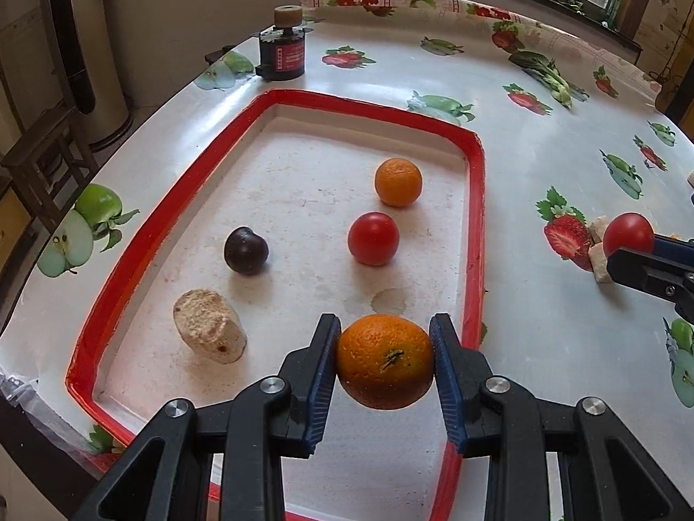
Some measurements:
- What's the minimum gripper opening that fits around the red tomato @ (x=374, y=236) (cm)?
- 3.0 centimetres.
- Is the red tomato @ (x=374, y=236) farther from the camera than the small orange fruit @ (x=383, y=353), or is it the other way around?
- The red tomato.
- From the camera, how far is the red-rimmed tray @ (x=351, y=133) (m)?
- 0.293 metres.
